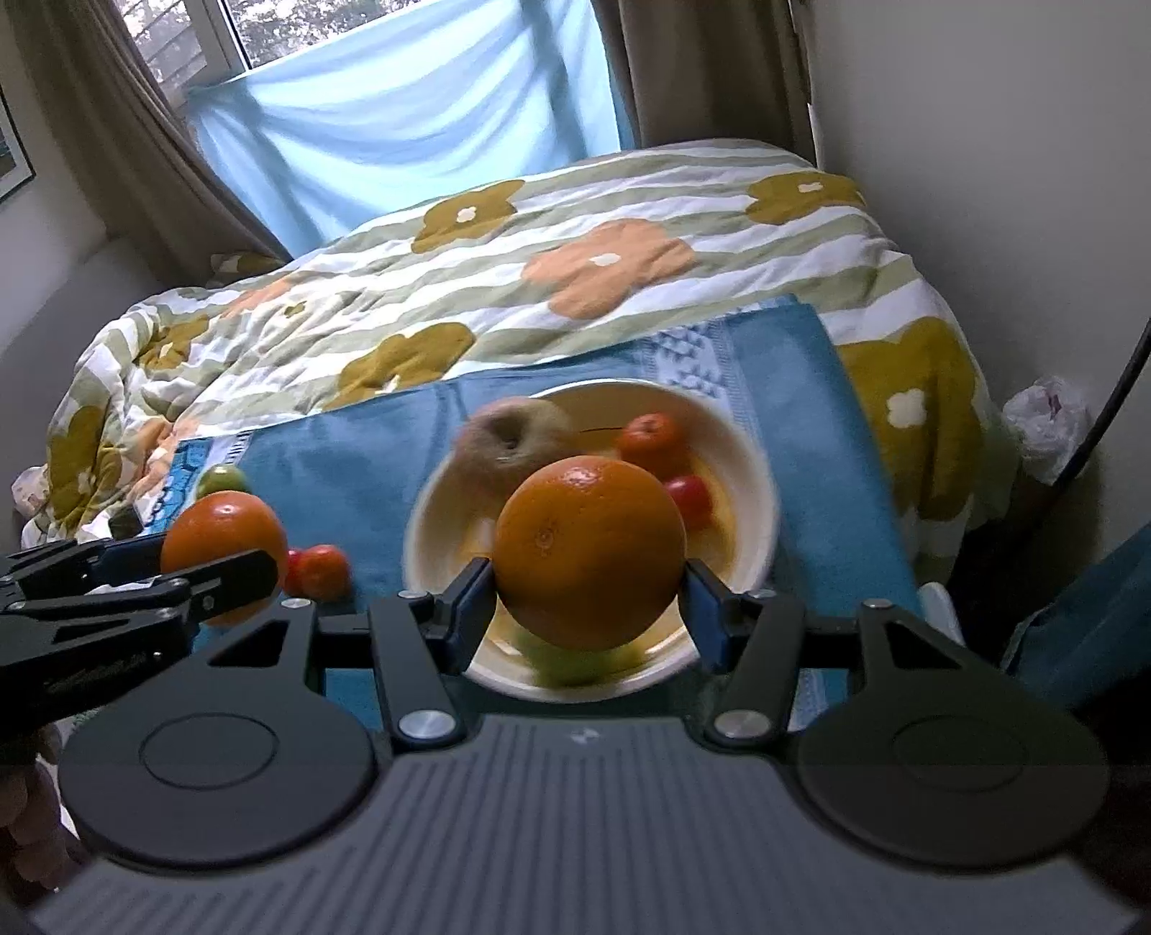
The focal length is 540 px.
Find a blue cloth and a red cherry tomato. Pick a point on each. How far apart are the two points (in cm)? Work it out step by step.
Blue cloth: at (437, 98), depth ≈ 131.0 cm
Red cherry tomato: at (689, 491), depth ≈ 27.8 cm
Gap across the image ≈ 115.0 cm
Depth gap = 131.0 − 27.8 = 103.2 cm
Total distance = √(gap across the image² + depth gap²) = √(115.0² + 103.2²) = 154.5 cm
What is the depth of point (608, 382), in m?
0.343
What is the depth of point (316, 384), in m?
0.890
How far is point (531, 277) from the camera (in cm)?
89.6
